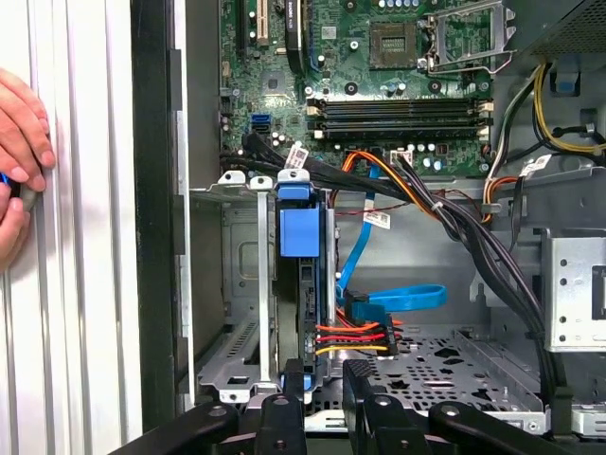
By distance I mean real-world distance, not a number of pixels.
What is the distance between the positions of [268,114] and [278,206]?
0.159 meters

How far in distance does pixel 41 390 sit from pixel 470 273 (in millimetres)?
451

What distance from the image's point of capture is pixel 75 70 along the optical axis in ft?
1.228

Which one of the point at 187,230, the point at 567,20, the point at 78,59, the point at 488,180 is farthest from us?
the point at 78,59

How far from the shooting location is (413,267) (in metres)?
0.361

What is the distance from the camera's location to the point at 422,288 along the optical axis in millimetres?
230

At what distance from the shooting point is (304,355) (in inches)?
8.42

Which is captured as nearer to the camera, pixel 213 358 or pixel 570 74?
pixel 213 358

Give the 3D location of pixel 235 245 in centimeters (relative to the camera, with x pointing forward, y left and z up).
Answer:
(36.5, 6.3, -1.3)

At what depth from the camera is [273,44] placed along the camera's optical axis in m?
0.342

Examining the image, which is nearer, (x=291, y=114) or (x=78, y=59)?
(x=291, y=114)

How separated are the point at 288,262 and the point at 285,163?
0.097 metres

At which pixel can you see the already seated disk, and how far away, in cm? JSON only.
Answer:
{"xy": [301, 285], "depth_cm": 21.3}

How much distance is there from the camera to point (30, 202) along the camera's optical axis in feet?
1.228

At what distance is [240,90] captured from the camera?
1.132ft

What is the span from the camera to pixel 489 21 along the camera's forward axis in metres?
0.327

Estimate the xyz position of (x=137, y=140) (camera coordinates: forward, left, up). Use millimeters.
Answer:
(193, 84, 47)

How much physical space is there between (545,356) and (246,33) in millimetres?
341
